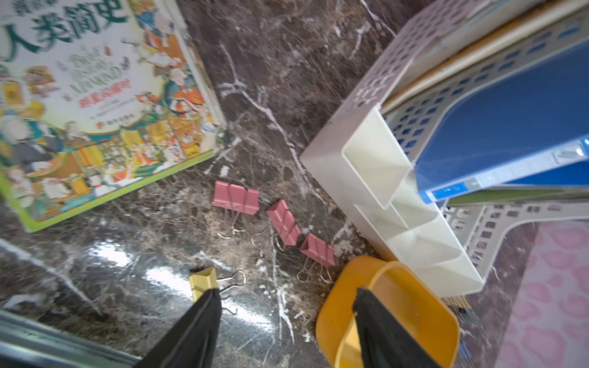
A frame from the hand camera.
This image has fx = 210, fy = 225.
Relative to the picture book at pixel (95, 111), is steering to the right a move away from or toward it? away from
Would the picture book at pixel (95, 111) be cut away before the middle if you cropped the photo bit by bit from its right side? no
